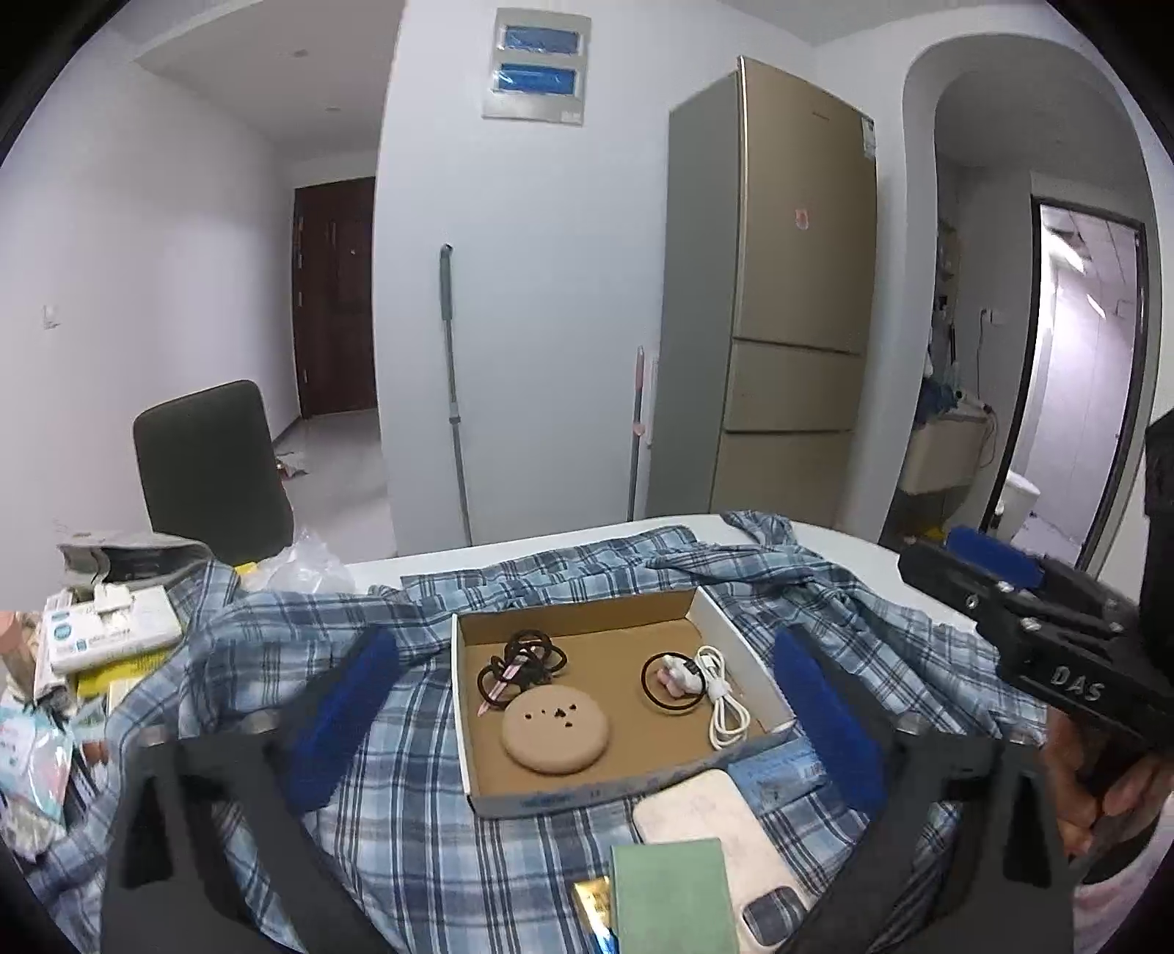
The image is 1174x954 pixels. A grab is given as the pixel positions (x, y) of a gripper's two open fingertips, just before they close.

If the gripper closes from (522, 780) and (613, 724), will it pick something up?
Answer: Yes

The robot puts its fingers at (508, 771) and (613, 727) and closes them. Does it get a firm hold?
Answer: Yes

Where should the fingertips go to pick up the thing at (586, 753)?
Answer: [[497, 733], [613, 734]]

